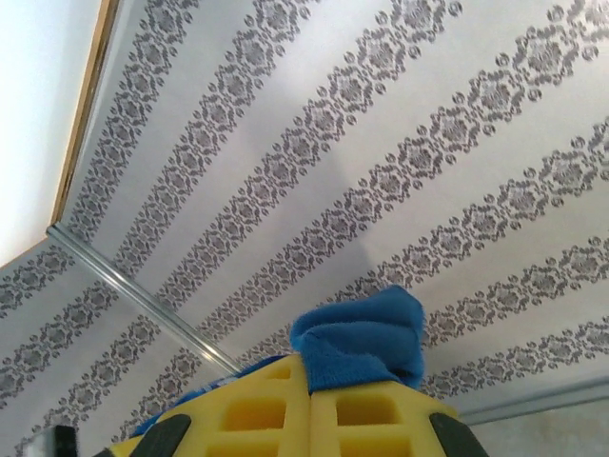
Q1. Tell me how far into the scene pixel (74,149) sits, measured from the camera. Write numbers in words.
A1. two hundred fifty-eight centimetres

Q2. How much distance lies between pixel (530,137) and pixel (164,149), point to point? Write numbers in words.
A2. fifty-eight centimetres

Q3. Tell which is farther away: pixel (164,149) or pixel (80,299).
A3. pixel (80,299)

